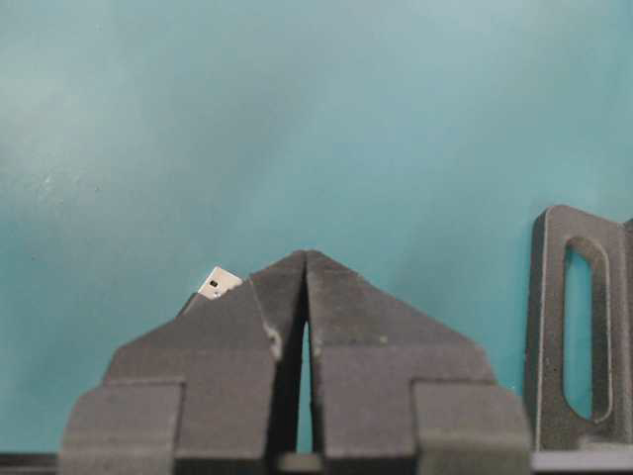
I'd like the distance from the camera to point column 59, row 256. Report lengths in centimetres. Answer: 20.0 cm
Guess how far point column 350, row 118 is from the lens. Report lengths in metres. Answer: 0.261 m
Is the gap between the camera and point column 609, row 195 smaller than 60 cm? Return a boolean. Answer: true
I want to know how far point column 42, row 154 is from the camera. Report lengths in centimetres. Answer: 21.7 cm
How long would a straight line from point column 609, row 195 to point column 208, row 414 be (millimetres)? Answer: 248 mm
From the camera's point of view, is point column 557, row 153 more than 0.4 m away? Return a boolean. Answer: false
